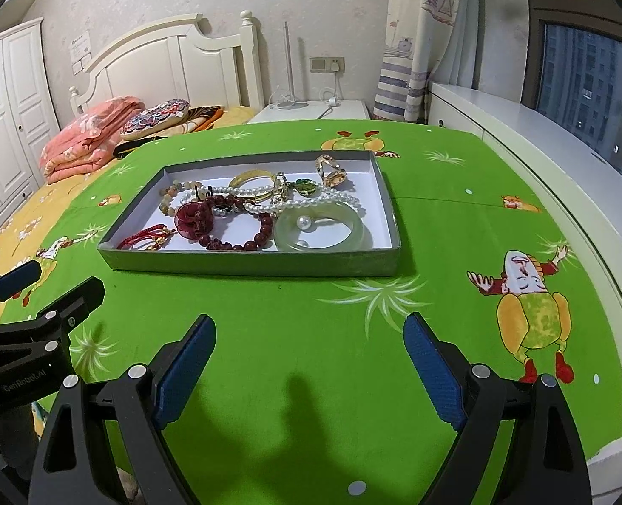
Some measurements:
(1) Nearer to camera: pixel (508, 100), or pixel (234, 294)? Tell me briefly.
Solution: Pixel (234, 294), I think.
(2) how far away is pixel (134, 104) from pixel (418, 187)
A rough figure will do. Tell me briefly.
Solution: That's roughly 172cm.
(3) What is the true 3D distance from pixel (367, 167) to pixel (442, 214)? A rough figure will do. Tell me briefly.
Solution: Approximately 11cm.
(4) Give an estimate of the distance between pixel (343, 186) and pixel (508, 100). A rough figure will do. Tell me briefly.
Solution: Best guess: 89cm.
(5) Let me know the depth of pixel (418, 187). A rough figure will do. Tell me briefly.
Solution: 29cm from the camera.
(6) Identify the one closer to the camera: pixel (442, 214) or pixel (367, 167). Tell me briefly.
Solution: Pixel (442, 214), I think.
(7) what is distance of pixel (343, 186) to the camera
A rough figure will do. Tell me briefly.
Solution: Pixel (343, 186) sits about 29cm away.
